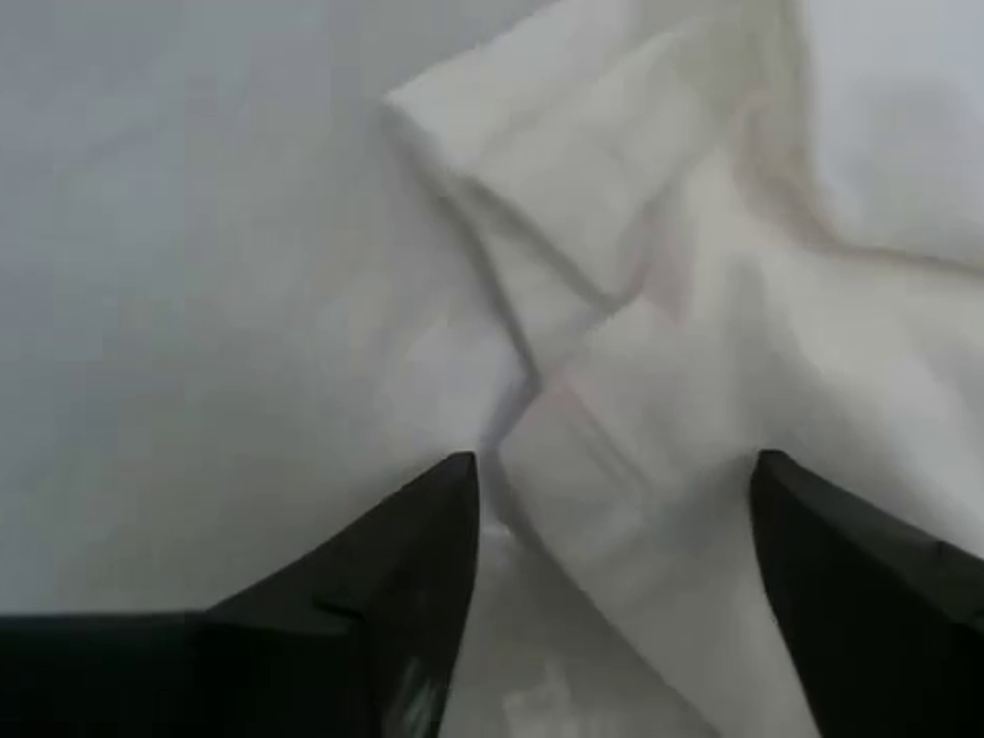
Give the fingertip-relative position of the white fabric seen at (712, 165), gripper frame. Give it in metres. right by 0.023 m, up by 0.048 m, forward by 0.045 m
